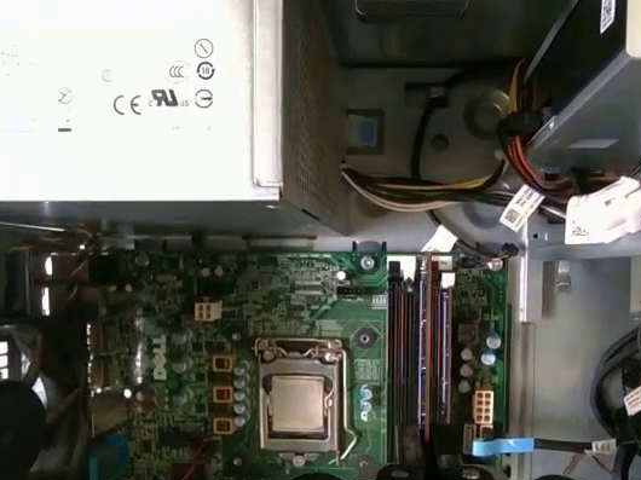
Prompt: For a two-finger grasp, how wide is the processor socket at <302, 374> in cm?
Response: 4.8

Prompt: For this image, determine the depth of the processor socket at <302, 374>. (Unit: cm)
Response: 27.4

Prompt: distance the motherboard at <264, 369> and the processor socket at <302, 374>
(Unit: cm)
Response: 2.2

